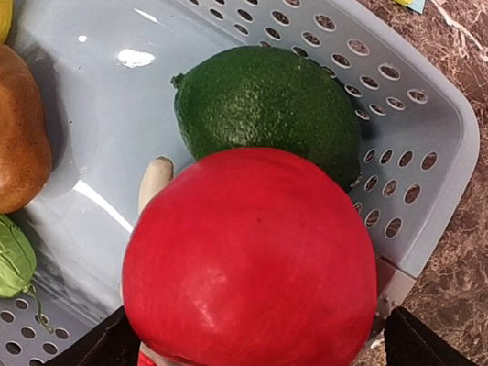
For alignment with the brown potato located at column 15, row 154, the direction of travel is left.
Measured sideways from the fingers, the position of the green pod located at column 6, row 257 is 0.131 m to the left.
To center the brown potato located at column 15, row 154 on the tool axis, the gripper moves 0.114 m to the left and 0.044 m up.
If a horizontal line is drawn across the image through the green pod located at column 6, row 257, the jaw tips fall below it.
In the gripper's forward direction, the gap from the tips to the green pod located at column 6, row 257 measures 0.025 m.
